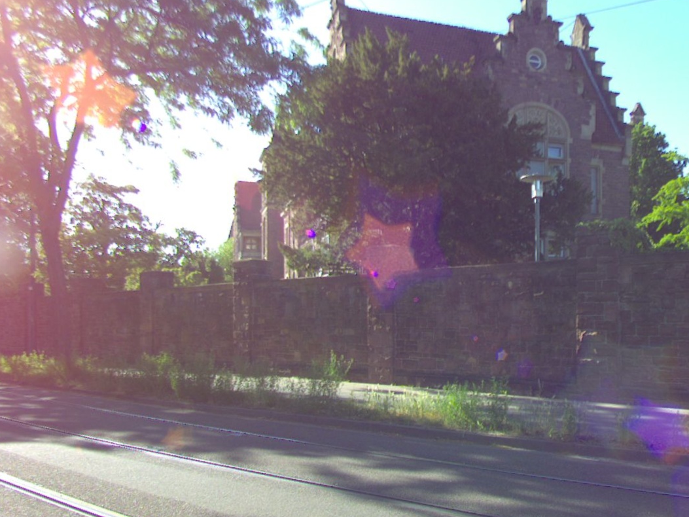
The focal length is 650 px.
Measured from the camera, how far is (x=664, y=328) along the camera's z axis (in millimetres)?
9210

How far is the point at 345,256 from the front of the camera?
21.1m

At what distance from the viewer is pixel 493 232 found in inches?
735

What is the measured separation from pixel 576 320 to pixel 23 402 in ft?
35.2

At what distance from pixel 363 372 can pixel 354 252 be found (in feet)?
25.8

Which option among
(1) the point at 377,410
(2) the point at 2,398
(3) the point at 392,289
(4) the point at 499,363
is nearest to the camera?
(1) the point at 377,410

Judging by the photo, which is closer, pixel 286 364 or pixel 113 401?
pixel 113 401

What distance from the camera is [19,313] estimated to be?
27.5 meters

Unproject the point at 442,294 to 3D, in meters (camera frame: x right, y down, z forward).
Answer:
(1.90, 0.67, 12.38)

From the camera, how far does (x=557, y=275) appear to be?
34.7 ft

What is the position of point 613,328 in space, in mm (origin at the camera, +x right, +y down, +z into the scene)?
(4202, 1049, 9711)

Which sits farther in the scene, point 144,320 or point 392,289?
point 144,320

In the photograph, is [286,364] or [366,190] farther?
[366,190]

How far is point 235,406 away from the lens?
1118 centimetres

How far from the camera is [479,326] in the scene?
1164cm

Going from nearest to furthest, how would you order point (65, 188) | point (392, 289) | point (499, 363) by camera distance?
point (499, 363)
point (392, 289)
point (65, 188)

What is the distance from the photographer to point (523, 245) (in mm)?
20103

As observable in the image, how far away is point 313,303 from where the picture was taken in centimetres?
1505

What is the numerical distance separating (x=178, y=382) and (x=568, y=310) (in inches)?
275

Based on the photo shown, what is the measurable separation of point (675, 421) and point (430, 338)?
5.30 m

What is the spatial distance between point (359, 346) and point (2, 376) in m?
10.4

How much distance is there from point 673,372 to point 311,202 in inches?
482

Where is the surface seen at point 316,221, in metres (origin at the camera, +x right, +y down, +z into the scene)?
(-0.80, -1.09, 20.49)
